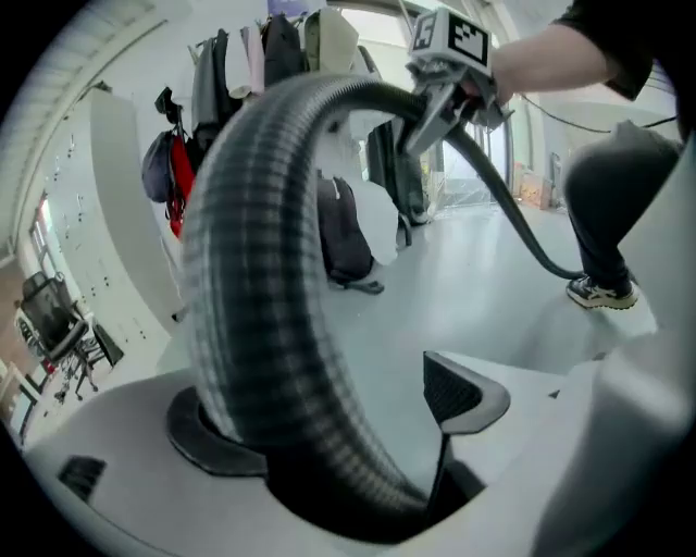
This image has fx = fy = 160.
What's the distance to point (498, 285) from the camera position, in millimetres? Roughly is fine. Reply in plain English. Estimated at 488 mm.
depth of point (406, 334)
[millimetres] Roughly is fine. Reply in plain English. Roughly 407 mm from the viewpoint.
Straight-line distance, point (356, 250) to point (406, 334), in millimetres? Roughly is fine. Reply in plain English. About 325 mm, straight-line.
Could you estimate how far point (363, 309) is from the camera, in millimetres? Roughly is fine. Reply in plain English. About 516 mm.
